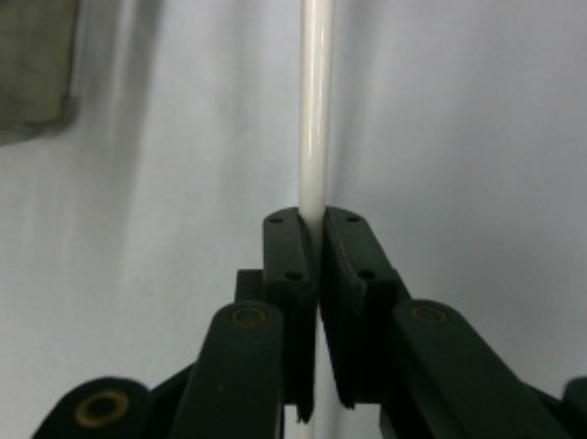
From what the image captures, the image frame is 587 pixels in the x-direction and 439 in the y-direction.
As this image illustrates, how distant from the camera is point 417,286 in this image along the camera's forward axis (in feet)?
0.465

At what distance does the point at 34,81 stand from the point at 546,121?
0.136 metres

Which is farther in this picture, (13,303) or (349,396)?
(13,303)

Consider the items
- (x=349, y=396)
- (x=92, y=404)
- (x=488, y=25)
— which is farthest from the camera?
(x=488, y=25)

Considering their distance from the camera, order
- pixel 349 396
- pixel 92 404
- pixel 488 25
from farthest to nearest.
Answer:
pixel 488 25 → pixel 349 396 → pixel 92 404

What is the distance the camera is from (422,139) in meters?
0.129

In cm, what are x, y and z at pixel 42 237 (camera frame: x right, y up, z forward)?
(-8.3, -0.6, 14.4)

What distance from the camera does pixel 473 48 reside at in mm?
121

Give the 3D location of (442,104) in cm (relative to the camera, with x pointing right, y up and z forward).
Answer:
(4.1, 3.2, 12.6)

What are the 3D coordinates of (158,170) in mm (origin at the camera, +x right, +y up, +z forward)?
(-41, 15, 136)

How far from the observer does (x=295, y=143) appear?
131 mm

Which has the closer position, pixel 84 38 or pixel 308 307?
pixel 308 307

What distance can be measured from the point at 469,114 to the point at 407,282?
0.173ft

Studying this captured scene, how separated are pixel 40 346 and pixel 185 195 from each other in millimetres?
80

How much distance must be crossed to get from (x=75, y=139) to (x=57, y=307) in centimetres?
5.9

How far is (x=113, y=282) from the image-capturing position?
14.8 cm

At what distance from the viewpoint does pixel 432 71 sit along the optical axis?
12.3 centimetres

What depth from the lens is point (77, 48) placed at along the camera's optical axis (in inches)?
4.90

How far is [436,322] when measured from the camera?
0.070 meters

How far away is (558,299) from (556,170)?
4.0cm

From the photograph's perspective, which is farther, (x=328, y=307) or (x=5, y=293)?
(x=5, y=293)

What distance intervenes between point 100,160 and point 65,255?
1.41 inches

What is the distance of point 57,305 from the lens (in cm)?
15.1
